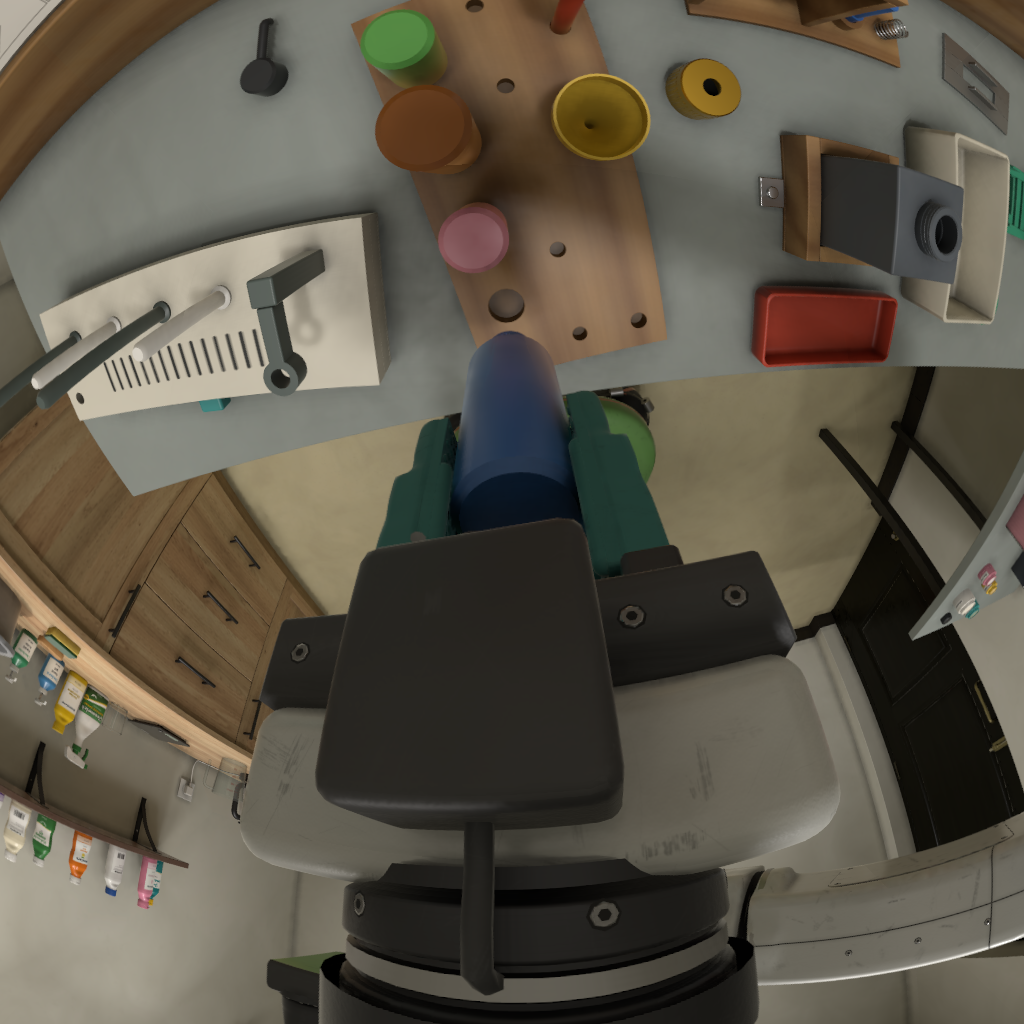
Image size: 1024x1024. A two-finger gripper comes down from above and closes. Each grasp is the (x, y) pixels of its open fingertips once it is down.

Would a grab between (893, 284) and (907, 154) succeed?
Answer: Yes

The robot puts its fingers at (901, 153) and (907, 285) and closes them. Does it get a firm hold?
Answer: Yes

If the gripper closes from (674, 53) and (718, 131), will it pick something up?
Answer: Yes

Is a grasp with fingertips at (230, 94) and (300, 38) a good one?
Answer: Yes

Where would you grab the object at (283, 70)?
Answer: [[228, 82], [309, 49]]

